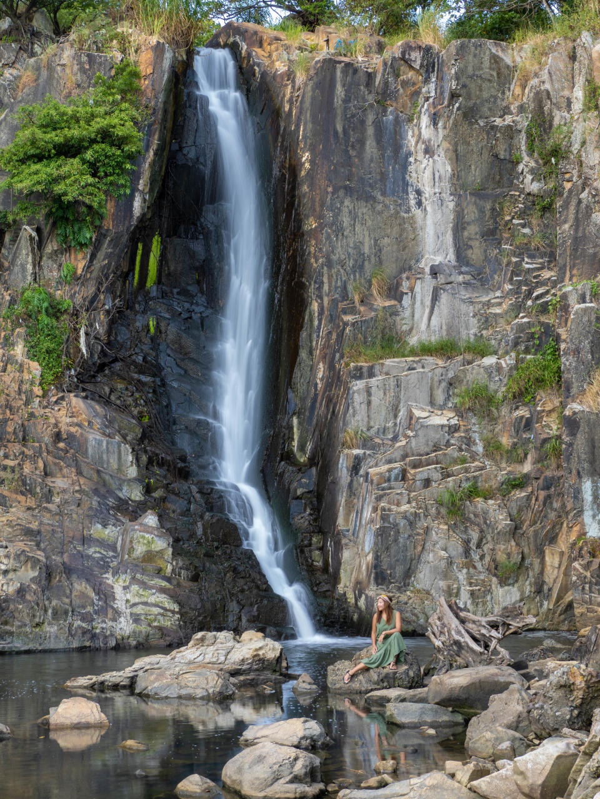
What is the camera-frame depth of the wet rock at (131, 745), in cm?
893.4
